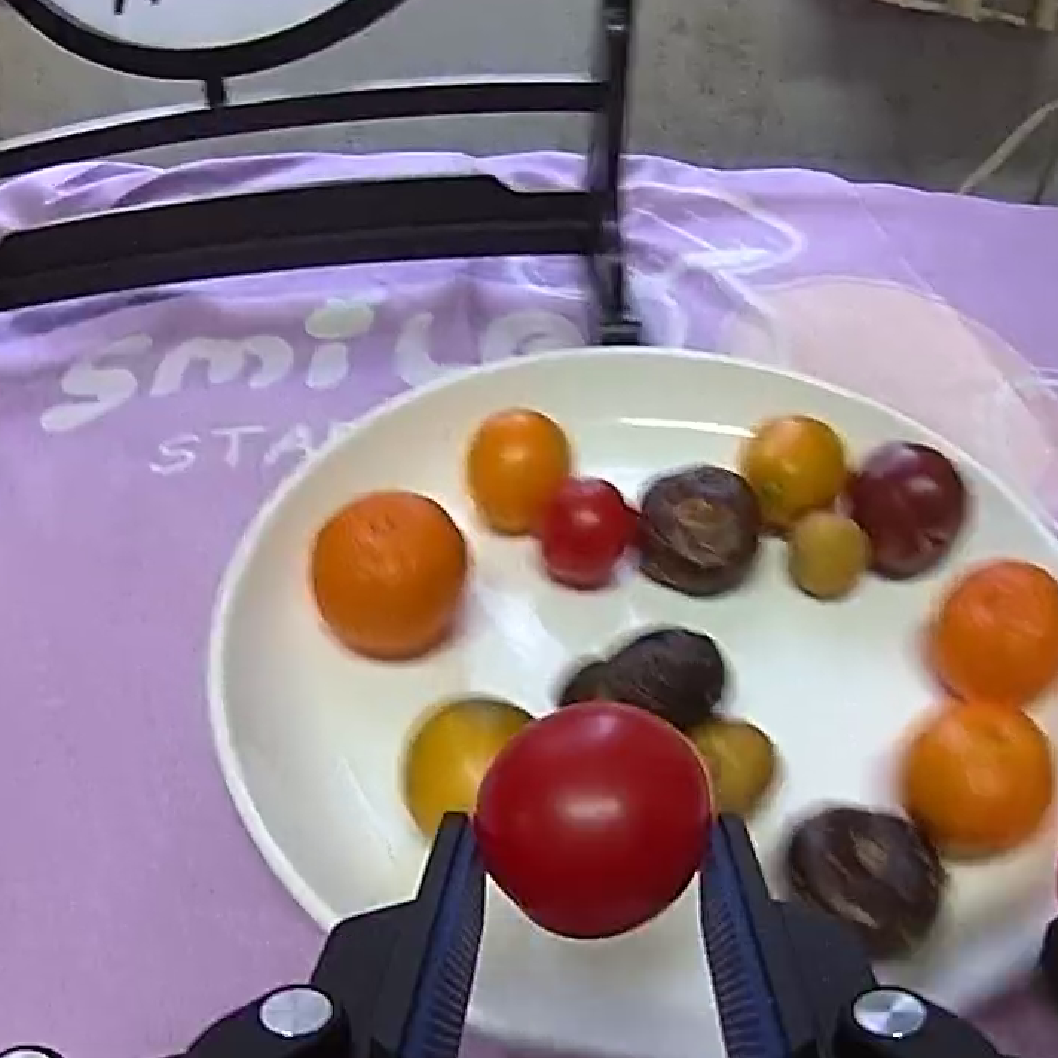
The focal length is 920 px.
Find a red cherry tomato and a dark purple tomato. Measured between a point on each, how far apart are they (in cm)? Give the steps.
Red cherry tomato: pixel (589, 822), depth ≈ 10.6 cm
Dark purple tomato: pixel (902, 494), depth ≈ 27.6 cm
Difference across the image ≈ 11.8 cm
Depth difference = 27.6 − 10.6 = 17.0 cm
Total distance = √(difference across the image² + depth difference²) = √(11.8² + 17.0²) = 20.7 cm
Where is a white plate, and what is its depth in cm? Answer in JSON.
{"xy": [308, 721], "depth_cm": 23.7}
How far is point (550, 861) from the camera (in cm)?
10.6
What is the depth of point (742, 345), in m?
0.385
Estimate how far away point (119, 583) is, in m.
0.276
